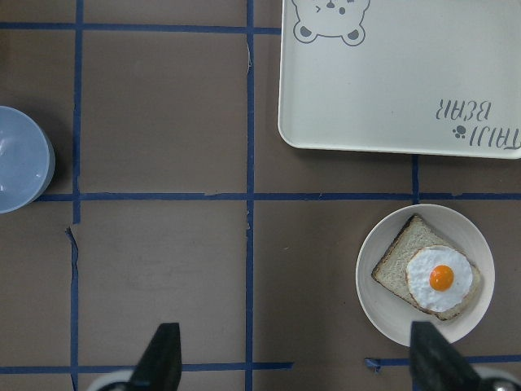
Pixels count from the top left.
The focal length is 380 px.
(1) After a 200 mm push forward along its pointing axis, is the end effector still shy of the bread? (yes/no)
Solution: Yes.
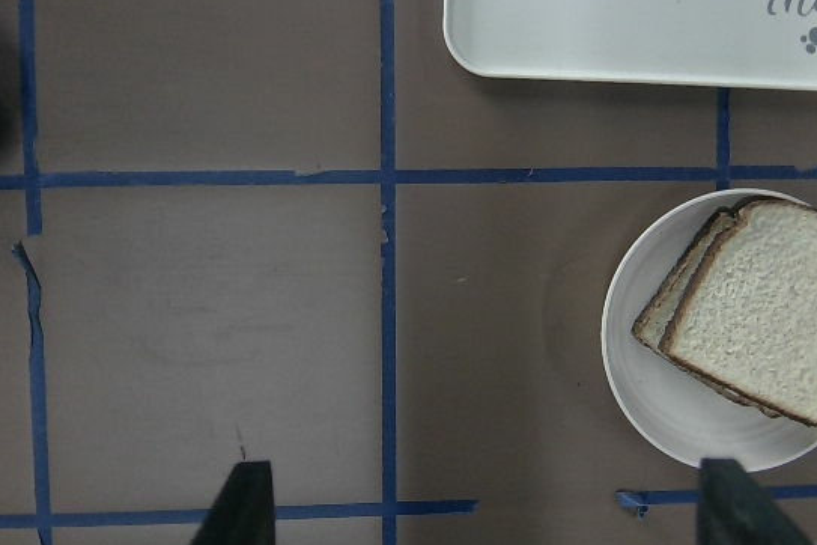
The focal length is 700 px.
(2) After a 200 mm push forward along its pointing axis, is the end effector still shy of the plate seen at (x=677, y=413)? (yes/no)
Solution: Yes.
